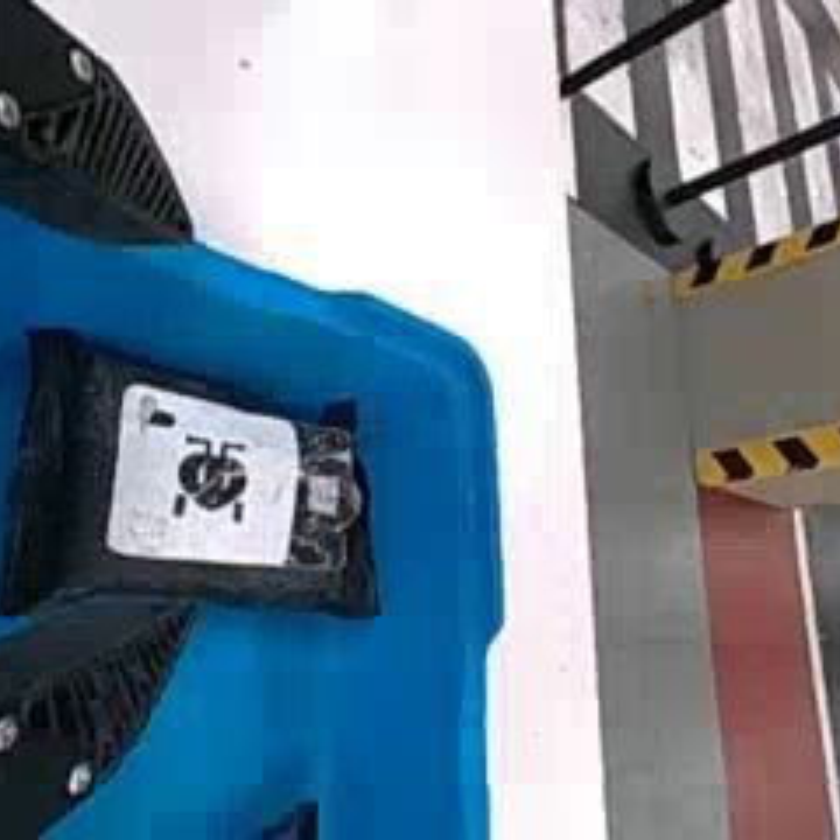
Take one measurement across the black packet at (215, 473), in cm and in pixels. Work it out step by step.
Real size ≈ 12.6 cm
Edge pixels: (17, 472), (363, 475)
Apparent size = √((363 - 17)² + (475 - 472)²) = 346 px
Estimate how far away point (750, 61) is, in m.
3.86
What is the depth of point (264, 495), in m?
0.27
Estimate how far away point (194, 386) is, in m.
0.27
